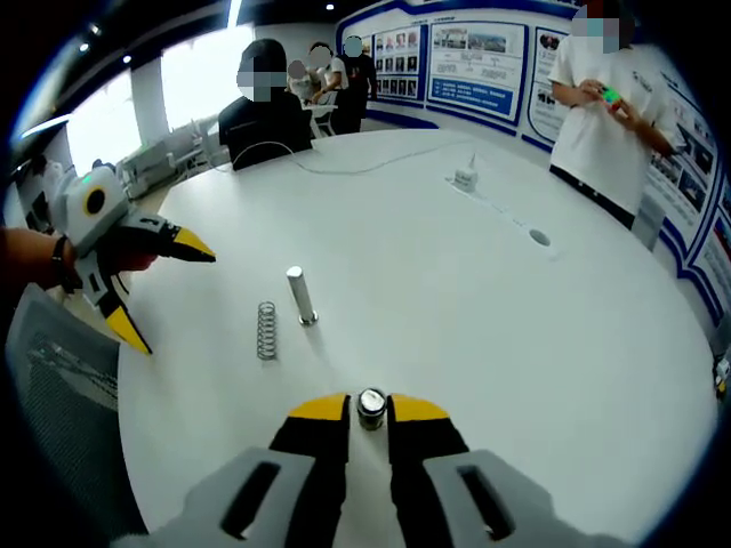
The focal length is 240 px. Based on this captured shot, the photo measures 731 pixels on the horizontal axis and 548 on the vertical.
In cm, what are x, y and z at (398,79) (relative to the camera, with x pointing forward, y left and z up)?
(230.8, -37.0, 264.0)

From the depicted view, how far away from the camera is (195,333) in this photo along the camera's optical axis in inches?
7.39

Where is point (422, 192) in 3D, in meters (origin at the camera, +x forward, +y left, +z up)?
(0.385, -0.089, 0.152)

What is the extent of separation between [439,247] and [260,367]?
23.1 cm

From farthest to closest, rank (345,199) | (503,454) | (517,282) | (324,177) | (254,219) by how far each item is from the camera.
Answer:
(324,177) → (345,199) → (254,219) → (517,282) → (503,454)

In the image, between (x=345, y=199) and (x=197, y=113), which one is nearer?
(x=345, y=199)

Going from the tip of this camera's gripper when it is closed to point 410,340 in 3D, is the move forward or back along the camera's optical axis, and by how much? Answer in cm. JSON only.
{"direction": "forward", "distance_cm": 6.8}

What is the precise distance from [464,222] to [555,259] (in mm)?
153

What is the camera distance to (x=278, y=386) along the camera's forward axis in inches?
6.38

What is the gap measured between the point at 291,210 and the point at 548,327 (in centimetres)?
36.9

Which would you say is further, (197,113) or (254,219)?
(197,113)

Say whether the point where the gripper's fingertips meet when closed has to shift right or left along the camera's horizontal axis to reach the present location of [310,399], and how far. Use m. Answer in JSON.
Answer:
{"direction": "left", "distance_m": 0.047}

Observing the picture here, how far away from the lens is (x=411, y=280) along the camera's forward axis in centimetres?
24.1

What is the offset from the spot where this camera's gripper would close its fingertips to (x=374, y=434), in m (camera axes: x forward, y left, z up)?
(0.015, 0.001, -0.043)

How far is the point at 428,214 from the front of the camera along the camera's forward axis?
334mm

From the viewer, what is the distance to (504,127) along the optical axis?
159.8cm

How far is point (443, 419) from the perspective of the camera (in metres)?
0.074

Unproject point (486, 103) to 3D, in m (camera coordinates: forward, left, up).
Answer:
(1.598, -1.089, 1.668)

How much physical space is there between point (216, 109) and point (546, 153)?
454.2 centimetres

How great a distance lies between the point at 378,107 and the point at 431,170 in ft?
11.251

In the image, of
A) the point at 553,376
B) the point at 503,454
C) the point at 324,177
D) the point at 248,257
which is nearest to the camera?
the point at 503,454

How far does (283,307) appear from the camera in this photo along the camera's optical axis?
21.5cm

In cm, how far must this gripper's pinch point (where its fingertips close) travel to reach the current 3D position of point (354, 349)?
6.4

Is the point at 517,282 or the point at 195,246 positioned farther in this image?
the point at 517,282

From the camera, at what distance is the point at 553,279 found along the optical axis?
0.811 ft

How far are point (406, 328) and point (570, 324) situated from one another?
195mm

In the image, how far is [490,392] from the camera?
0.159 metres
